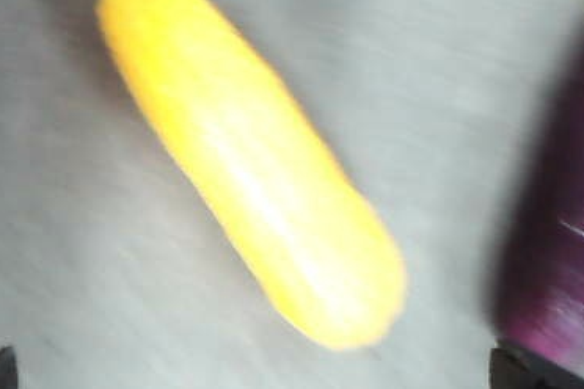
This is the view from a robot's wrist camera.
Q1. If the jaws kept going straight ahead, would they pass within 40 mm of the corn?
A1. yes

Q2. Along the gripper's forward direction, how far do the fingertips have left to the corn?
A2. 88 mm from the fingertips.

